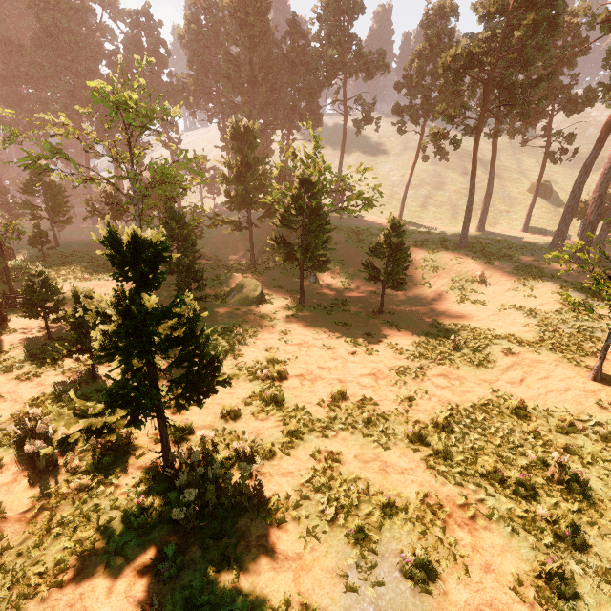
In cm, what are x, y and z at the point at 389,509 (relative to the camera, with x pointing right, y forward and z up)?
(193, 699, -466)

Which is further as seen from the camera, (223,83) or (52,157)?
(223,83)

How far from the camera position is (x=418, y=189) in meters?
55.3

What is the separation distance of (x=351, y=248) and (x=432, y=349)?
18.0 meters

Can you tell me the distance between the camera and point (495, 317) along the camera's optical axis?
1822 centimetres

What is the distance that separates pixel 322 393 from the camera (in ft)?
37.2

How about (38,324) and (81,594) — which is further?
(38,324)

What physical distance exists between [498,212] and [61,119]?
183 ft

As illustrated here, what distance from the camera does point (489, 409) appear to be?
34.8 feet

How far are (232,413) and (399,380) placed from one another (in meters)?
6.65

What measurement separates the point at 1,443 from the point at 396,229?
19.2 metres

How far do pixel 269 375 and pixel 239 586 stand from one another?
291 inches

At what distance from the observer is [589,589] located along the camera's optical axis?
18.5 ft

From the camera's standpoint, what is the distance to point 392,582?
561 cm

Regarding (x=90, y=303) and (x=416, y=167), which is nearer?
(x=90, y=303)

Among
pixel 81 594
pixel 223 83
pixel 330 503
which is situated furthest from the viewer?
pixel 223 83

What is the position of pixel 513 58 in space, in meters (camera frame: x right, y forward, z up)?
(15.96, 23.48, 18.97)

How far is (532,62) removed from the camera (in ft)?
76.0

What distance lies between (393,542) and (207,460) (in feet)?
15.2

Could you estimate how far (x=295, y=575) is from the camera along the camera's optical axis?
5.71m

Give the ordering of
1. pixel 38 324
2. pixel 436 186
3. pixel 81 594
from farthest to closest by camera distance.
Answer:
pixel 436 186 > pixel 38 324 > pixel 81 594

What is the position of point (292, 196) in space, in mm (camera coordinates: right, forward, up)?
(-793, 18797, 6726)

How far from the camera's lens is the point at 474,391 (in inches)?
464
